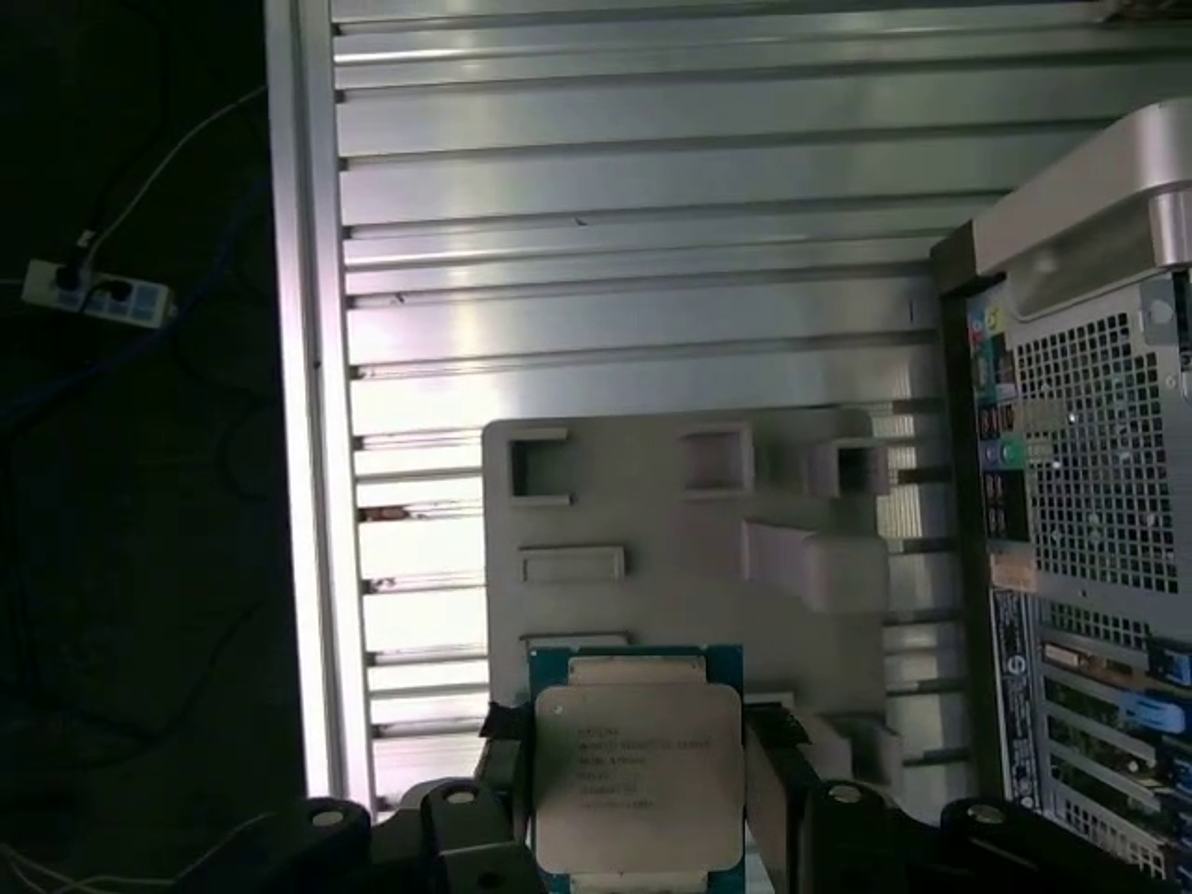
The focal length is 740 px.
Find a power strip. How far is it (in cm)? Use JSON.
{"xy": [146, 308], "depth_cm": 120.1}
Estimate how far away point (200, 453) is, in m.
1.204
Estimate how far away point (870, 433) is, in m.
0.413
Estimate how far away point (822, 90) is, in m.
0.425
